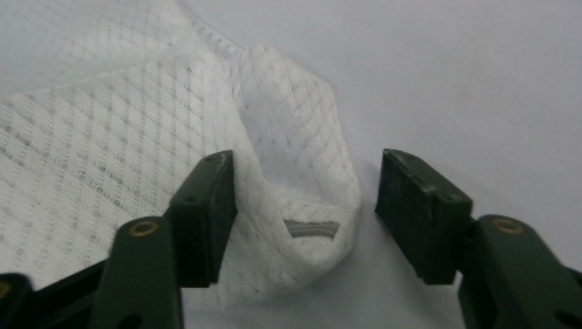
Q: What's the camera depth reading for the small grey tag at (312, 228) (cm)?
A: 9 cm.
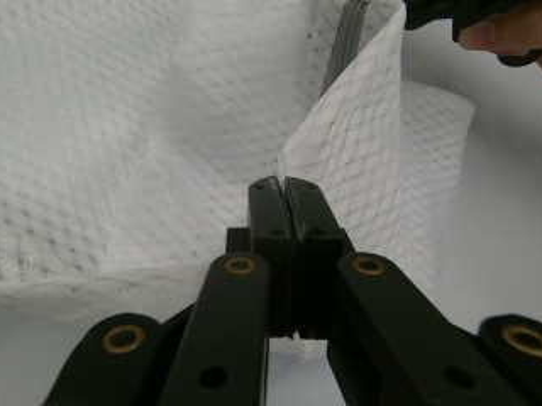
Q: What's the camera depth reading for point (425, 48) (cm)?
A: 28 cm.
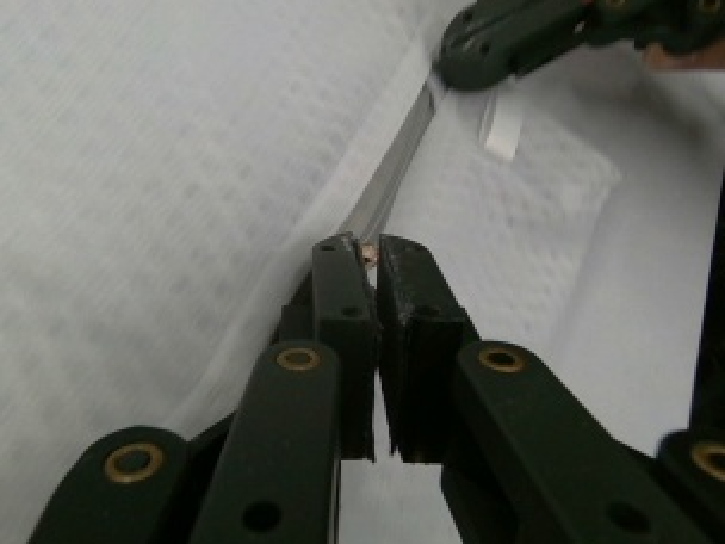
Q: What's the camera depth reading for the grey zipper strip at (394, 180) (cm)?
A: 15 cm.
